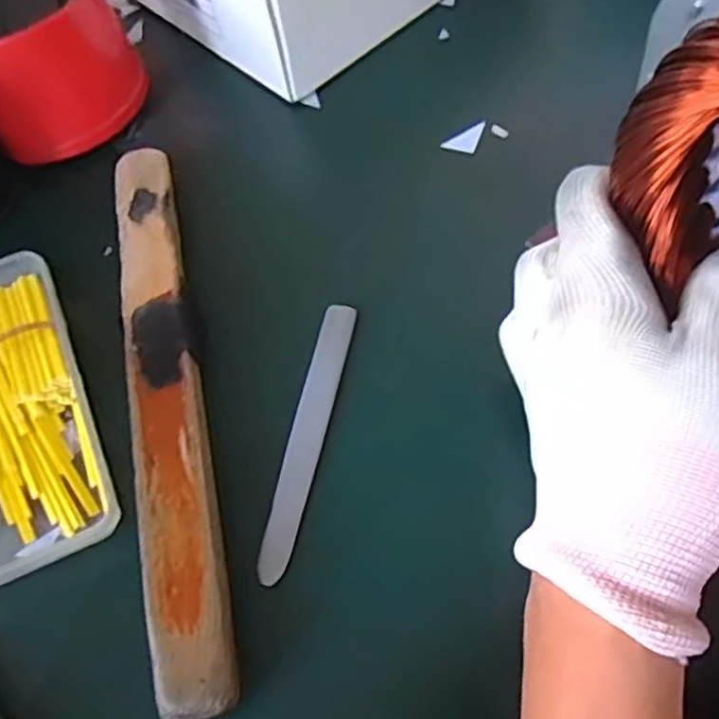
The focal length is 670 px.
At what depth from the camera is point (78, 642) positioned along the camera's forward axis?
26.9 centimetres

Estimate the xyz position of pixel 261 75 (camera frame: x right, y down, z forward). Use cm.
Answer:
(-5.5, -16.3, 41.0)

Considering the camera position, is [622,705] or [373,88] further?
[373,88]

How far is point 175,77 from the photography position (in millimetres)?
432

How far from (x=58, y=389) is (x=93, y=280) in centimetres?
12.7

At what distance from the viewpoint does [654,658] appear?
164 millimetres

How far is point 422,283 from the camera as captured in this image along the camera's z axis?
1.332 ft

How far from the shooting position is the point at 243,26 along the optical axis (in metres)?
0.391

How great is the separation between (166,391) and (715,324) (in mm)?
213

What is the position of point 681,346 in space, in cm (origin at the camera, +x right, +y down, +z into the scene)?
(8.8, -0.3, 17.6)

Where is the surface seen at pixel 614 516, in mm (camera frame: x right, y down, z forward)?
(70, 43, 173)

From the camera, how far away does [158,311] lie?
31.2 centimetres

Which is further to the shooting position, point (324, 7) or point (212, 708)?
point (324, 7)

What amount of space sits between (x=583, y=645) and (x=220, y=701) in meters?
0.129

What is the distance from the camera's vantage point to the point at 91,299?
41.2cm

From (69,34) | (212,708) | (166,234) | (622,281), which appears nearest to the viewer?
(622,281)

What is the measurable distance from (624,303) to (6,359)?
0.269 metres

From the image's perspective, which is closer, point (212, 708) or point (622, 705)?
point (622, 705)

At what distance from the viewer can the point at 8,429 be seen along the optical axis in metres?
0.301

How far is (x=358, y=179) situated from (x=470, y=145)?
73mm

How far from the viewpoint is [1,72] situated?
362mm

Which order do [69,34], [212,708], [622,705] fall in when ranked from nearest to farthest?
1. [622,705]
2. [212,708]
3. [69,34]

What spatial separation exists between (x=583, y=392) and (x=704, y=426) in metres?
0.034
